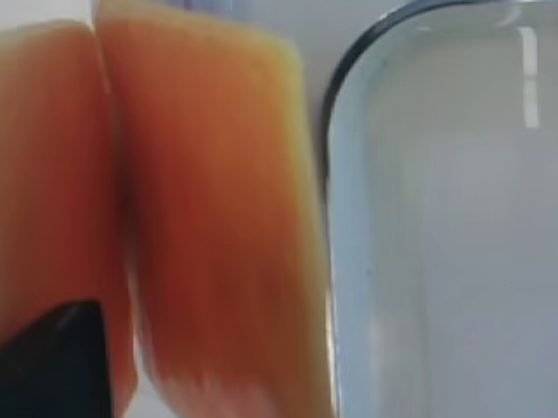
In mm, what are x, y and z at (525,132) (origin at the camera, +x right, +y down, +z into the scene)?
(56, -17, 188)

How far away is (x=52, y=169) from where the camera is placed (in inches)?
5.22

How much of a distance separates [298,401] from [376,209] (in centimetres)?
8.5

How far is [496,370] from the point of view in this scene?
20.8 centimetres

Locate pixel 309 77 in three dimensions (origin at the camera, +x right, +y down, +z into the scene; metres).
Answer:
(0.007, -0.029, 0.186)

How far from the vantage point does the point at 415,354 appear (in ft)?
0.679

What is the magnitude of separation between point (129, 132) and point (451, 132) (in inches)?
2.91

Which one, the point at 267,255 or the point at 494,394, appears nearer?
the point at 267,255

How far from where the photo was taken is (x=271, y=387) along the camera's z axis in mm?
125

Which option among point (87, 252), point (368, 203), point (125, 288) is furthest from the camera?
point (368, 203)

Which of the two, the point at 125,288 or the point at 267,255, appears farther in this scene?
the point at 125,288

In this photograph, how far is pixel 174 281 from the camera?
0.151m

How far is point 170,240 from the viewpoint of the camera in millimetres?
147

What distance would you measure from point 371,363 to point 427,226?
0.037 meters

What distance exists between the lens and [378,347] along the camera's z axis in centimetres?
20.6

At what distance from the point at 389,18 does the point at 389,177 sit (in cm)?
3.6

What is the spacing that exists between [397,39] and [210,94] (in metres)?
0.077

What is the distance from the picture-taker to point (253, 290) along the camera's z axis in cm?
12.0

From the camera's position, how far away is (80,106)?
14.8 cm

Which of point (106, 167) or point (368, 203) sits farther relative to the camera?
point (368, 203)

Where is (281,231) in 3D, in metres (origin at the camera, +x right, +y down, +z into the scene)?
(0.000, 0.003, 0.108)

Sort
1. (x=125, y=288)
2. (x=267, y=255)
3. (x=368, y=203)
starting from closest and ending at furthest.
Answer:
(x=267, y=255) → (x=125, y=288) → (x=368, y=203)

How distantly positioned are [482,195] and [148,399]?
94 millimetres
